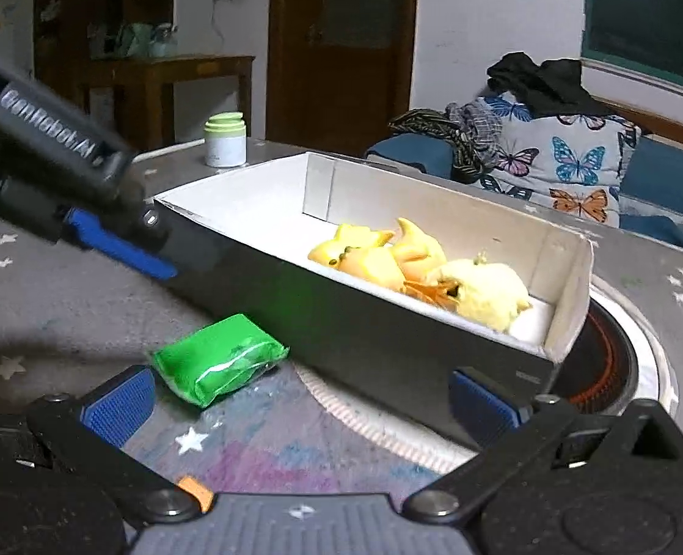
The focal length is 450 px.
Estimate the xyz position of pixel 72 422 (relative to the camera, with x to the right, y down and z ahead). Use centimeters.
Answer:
(-5.1, 2.8, 7.2)

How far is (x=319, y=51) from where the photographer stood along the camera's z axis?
2.355 meters

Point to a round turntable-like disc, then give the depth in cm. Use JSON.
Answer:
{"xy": [607, 363], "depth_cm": 29.9}

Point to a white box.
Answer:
(570, 277)

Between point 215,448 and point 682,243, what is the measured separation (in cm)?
186.9

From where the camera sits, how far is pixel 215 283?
11.51 inches

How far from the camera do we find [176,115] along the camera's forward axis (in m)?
2.850

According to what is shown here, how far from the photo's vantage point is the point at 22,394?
8.47 inches

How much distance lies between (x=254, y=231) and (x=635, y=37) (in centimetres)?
255.4

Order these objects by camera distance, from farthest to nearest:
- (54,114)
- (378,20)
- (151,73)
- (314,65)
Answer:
(314,65)
(378,20)
(151,73)
(54,114)

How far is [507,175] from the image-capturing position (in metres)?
1.549

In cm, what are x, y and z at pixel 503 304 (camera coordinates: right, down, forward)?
(10.4, 1.7, 27.8)

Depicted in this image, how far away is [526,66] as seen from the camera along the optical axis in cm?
160.3

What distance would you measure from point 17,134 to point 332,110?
2530mm

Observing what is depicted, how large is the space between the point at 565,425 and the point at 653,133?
2.012m

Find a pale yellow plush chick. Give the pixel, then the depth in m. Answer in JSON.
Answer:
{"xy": [485, 293], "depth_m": 0.274}

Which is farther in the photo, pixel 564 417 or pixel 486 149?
pixel 486 149

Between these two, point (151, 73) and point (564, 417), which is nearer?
point (564, 417)

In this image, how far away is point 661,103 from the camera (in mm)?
1793

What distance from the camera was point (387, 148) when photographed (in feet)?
4.685

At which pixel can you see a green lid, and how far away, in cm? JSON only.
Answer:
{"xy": [226, 123], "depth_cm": 61.3}

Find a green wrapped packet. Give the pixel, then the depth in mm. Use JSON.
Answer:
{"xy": [219, 357], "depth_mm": 237}
